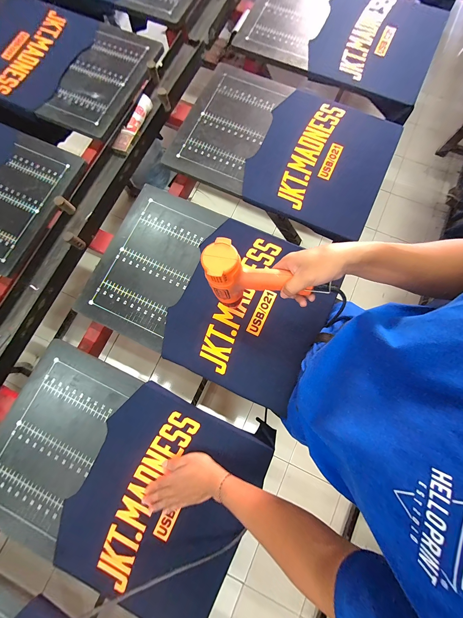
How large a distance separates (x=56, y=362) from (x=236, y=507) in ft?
1.71

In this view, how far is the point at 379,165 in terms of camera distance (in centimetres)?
65.2

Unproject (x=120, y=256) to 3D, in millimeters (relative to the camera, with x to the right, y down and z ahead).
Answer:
(-298, -142, 620)

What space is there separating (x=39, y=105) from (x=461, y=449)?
122.1cm

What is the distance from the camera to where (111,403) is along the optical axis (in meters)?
0.55

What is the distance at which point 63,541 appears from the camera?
1.643 feet

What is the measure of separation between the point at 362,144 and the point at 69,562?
127.9 centimetres

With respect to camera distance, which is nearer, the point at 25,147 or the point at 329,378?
the point at 329,378

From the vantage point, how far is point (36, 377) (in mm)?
570

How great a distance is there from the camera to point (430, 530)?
0.572ft

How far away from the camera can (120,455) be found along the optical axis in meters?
0.53

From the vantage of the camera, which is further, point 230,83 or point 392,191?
point 392,191

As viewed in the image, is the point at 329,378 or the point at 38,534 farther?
the point at 38,534

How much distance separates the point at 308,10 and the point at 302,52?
19.0 centimetres

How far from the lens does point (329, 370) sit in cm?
38.4

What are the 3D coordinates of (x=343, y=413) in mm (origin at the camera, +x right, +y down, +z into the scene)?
(149, 139, 306)

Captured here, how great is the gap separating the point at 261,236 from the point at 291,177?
0.20 metres

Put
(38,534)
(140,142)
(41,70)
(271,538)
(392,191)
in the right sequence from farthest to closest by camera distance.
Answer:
(392,191), (41,70), (140,142), (38,534), (271,538)

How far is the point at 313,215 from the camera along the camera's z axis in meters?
0.63

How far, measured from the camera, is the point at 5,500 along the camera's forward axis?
52.2cm

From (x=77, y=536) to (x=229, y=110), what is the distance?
1162 mm

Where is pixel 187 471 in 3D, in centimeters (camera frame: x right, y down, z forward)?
(-9.2, 34.0, 48.5)

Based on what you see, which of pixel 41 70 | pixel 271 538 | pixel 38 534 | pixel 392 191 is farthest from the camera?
pixel 392 191
